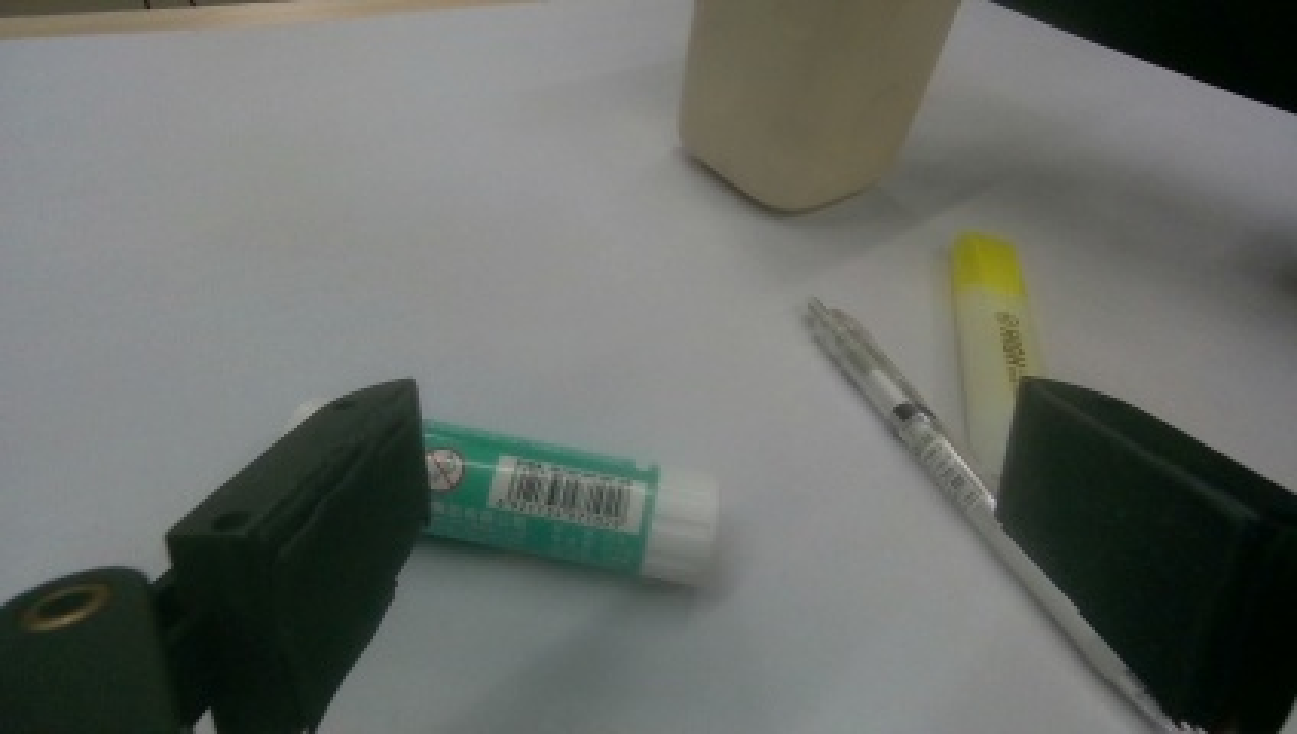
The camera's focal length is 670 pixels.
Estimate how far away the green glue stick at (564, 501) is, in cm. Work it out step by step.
Actual size ≈ 2.3 cm
Opposite edges: (554, 556), (575, 451)
Apparent size = sqrt((575 - 554)^2 + (556 - 451)^2) = 107 px
Distance from the camera = focal length * actual size / apparent size = 670 * 2.3 / 107 = 14.4 cm
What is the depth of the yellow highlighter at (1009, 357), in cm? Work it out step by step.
Actual size ≈ 2.4 cm
Opposite edges: (962, 362), (1038, 355)
Apparent size = sqrt((1038 - 962)^2 + (362 - 355)^2) = 76 px
Distance from the camera = focal length * actual size / apparent size = 670 * 2.4 / 76 = 21.2 cm
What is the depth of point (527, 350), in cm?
20.6
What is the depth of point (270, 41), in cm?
33.7
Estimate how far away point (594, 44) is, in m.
0.392
